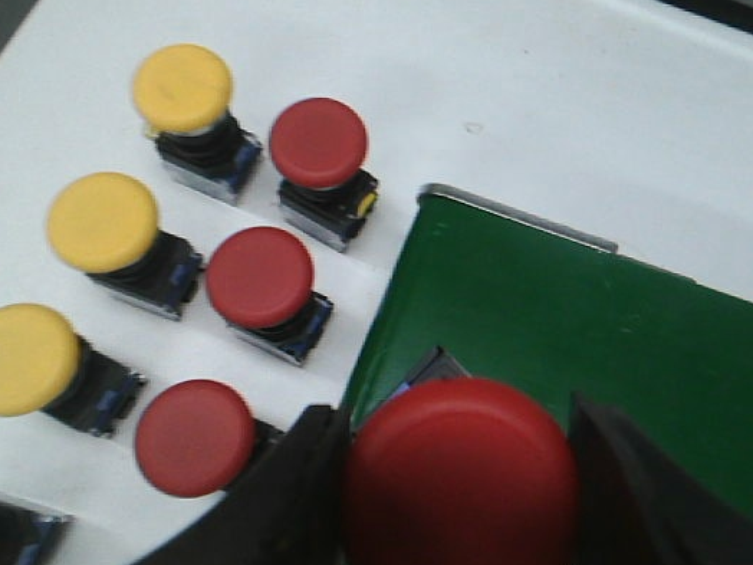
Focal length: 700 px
[request] Assuming the yellow cap seen at 183,85 stays put, should the yellow button seen at 102,222 be carried down or up in the picture to reach it?
[reply] up
[request] Considering only the vertical axis of the image, is the red mushroom-shaped push button seen at 194,433 down or up from the yellow button seen at 102,222?
[reply] down
[request] Is the yellow cap seen at 183,85 too wide to go between the gripper's fingers at their full opening of 20 millimetres? True or false?
[reply] true
